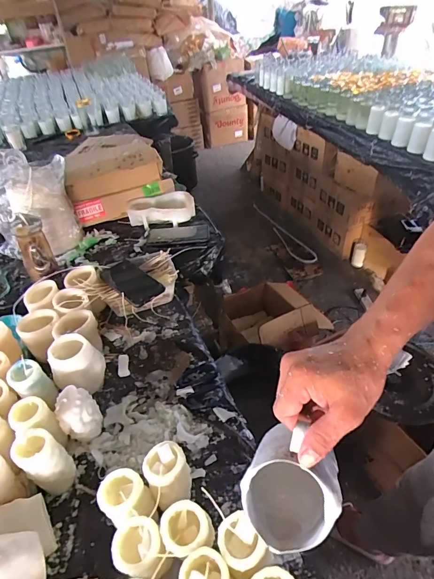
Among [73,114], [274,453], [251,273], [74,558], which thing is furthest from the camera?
[251,273]

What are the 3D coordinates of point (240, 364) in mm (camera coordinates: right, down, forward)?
(79, 251, 1202)

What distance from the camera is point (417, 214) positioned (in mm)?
1242

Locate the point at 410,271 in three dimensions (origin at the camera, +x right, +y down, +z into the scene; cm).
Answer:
(20.6, -1.9, 38.5)

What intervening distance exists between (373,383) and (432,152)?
1.24 meters

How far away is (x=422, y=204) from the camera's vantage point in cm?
123.4

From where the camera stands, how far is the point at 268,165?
2358mm

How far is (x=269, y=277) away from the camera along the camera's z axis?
1.88m

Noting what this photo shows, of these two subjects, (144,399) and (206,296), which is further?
(206,296)

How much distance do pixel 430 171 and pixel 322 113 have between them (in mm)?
725

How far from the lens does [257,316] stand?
1596 mm

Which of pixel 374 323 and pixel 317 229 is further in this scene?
pixel 317 229

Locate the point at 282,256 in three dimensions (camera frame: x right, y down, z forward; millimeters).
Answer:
(361, -184, 2007)

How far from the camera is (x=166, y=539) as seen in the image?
387 mm

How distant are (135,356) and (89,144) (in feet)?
2.87

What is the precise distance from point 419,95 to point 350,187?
1.479 ft

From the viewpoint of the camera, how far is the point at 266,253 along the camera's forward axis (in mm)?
2038

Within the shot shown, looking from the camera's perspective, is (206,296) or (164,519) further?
(206,296)

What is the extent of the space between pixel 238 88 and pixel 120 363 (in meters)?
2.50

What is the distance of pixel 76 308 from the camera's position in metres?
0.69

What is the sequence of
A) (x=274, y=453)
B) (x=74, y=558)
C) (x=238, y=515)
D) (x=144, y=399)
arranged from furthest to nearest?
(x=144, y=399) > (x=74, y=558) > (x=238, y=515) > (x=274, y=453)

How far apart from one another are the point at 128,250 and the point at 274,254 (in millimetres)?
1262

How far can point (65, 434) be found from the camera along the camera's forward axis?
0.55 metres
